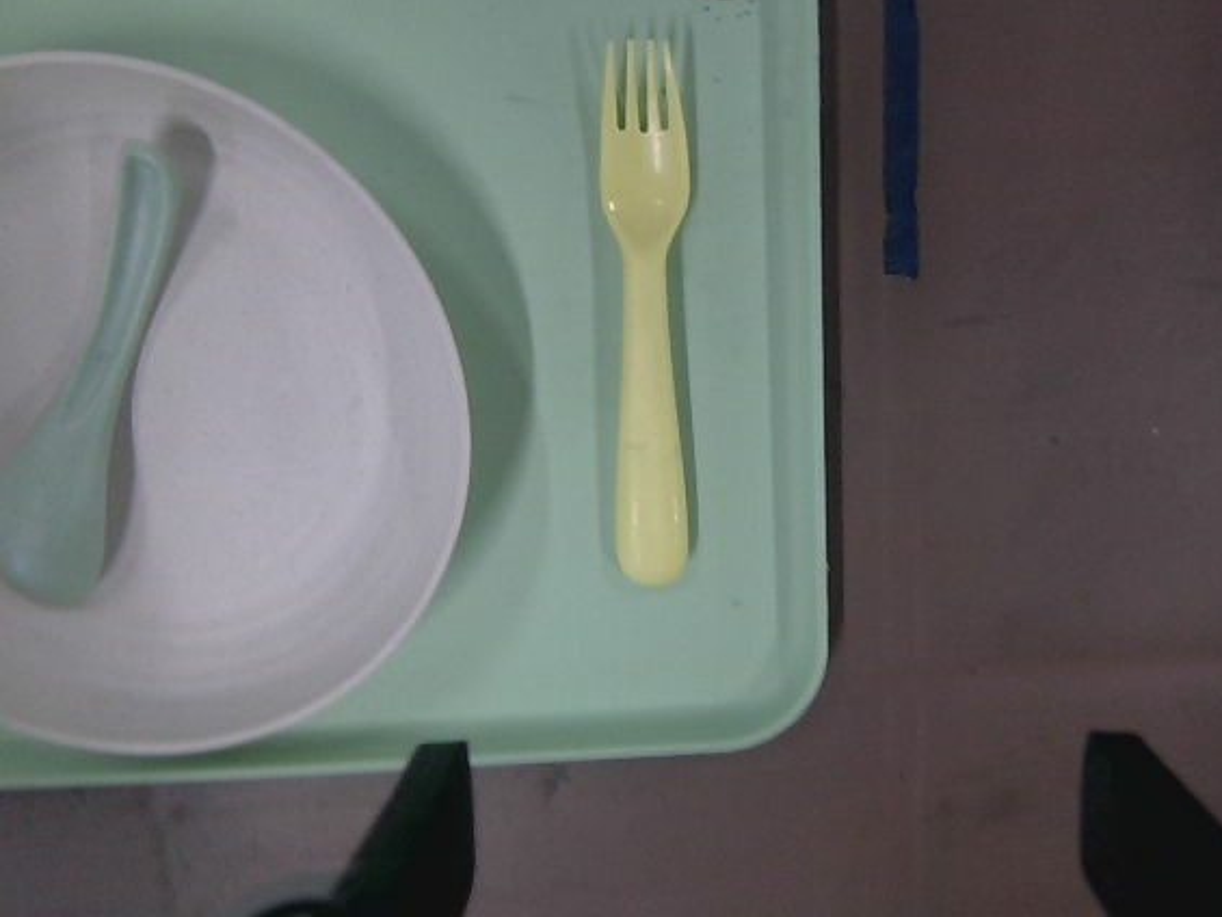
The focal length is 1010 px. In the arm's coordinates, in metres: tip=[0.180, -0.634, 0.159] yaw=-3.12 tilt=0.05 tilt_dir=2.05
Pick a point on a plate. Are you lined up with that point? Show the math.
Plate: at (290, 472)
Going straight down, the gripper lands at: (725, 507)
Gap right in the image: about -0.133 m
Gap up in the image: about 0.016 m
Image right, in the arm's axes = (cos(yaw), sin(yaw)) = (cos(-3.12), sin(-3.12)) = (-1.000, -0.022)
Image up, in the arm's axes = (-sin(yaw), cos(yaw)) = (0.022, -1.000)
Move = gap right * image right + gap up * image up = -0.133 * (-1.000, -0.022) + 0.016 * (0.022, -1.000) = (0.133, -0.013) m
New position = tip + move = (0.180, -0.634) + (0.133, -0.013) = (0.313, -0.647) m
Length of the move = sqrt(0.133^2 + (-0.013)^2) = 0.134 m
Lined up (within 0.02 m)? 0.134 >= 0.02, so no
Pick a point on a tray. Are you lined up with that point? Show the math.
Tray: at (424, 20)
Going straight down, the gripper lands at: (725, 507)
Gap right in the image: about -0.082 m
Gap up in the image: about 0.146 m
Image right, in the arm's axes = (cos(yaw), sin(yaw)) = (cos(-3.12), sin(-3.12)) = (-1.000, -0.022)
Image up, in the arm's axes = (-sin(yaw), cos(yaw)) = (0.022, -1.000)
Move = gap right * image right + gap up * image up = -0.082 * (-1.000, -0.022) + 0.146 * (0.022, -1.000) = (0.085, -0.144) m
New position = tip + move = (0.180, -0.634) + (0.085, -0.144) = (0.265, -0.778) m
Length of the move = sqrt(0.085^2 + (-0.144)^2) = 0.167 m
Lined up (within 0.02 m)? 0.167 >= 0.02, so no
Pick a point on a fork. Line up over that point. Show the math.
Fork: at (645, 176)
Going straight down, the gripper lands at: (725, 507)
Gap right in the image: about -0.021 m
Gap up in the image: about 0.101 m
Image right, in the arm's axes = (cos(yaw), sin(yaw)) = (cos(-3.12), sin(-3.12)) = (-1.000, -0.022)
Image up, in the arm's axes = (-sin(yaw), cos(yaw)) = (0.022, -1.000)
Move = gap right * image right + gap up * image up = -0.021 * (-1.000, -0.022) + 0.101 * (0.022, -1.000) = (0.023, -0.101) m
New position = tip + move = (0.180, -0.634) + (0.023, -0.101) = (0.203, -0.735) m
Length of the move = sqrt(0.023^2 + (-0.101)^2) = 0.104 m
Already lined up (within 0.02 m)? 0.104 >= 0.02, so no
